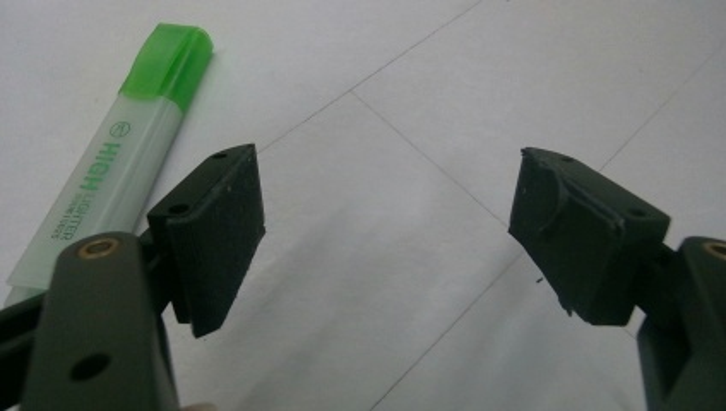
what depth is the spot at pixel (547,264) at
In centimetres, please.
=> Roughly 9.0 centimetres
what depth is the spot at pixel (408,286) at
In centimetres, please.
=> Roughly 12.1 centimetres
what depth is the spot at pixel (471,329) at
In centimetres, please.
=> Roughly 11.5 centimetres
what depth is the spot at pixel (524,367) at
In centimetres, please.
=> Roughly 11.0 centimetres
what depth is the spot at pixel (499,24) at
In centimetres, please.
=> Roughly 17.2 centimetres
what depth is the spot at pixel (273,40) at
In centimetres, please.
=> Roughly 17.0 centimetres
